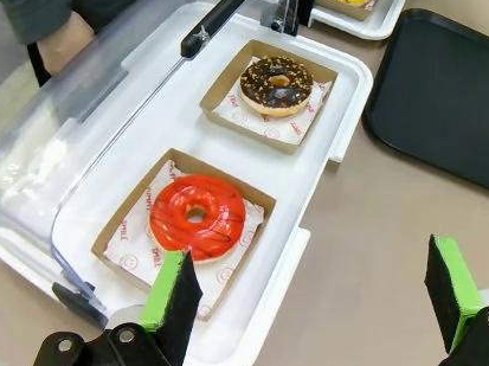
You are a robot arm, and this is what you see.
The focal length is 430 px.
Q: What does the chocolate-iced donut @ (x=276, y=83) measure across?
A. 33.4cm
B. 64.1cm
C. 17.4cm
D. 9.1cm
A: D.
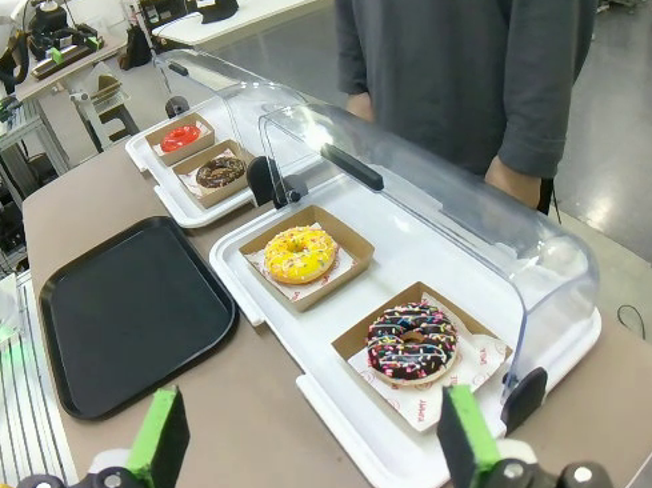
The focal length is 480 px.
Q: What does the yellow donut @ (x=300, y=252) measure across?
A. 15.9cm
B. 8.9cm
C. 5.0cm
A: B.
